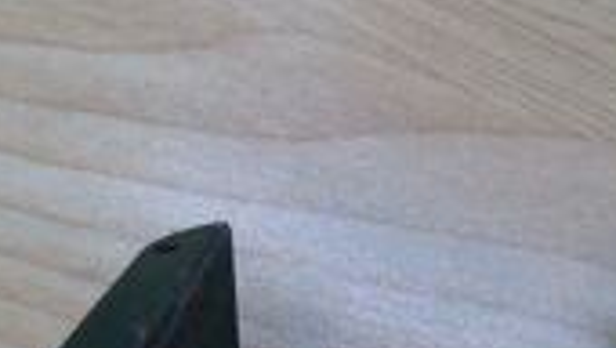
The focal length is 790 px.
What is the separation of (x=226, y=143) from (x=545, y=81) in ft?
0.181

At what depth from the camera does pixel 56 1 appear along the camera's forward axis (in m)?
0.154

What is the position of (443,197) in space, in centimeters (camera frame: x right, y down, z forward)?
(2.2, 0.4, 12.4)

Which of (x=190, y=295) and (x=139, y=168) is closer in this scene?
(x=190, y=295)

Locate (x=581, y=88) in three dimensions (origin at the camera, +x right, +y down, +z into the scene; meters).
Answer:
(0.047, -0.015, 0.133)

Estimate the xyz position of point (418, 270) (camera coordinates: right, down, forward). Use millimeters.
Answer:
(17, 15, 117)

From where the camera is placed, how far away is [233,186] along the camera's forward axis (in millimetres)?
128

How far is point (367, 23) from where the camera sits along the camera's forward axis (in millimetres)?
145

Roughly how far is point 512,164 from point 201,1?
6.5 centimetres

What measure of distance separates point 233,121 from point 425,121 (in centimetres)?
3.2

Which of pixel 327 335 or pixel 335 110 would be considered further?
pixel 335 110

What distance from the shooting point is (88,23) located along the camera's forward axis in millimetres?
151

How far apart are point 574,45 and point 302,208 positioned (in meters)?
0.057

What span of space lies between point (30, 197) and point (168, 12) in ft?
0.141

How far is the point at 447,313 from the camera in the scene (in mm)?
113

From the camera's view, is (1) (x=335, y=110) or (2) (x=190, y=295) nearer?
(2) (x=190, y=295)

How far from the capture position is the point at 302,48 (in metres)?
0.143

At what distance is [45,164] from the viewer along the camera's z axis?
0.440 ft

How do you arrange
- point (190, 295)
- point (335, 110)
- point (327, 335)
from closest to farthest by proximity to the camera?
point (190, 295)
point (327, 335)
point (335, 110)

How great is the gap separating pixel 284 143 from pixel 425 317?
0.126ft

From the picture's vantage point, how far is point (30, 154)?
136 mm

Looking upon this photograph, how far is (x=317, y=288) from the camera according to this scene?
0.384 feet

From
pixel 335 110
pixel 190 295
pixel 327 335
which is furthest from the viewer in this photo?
pixel 335 110
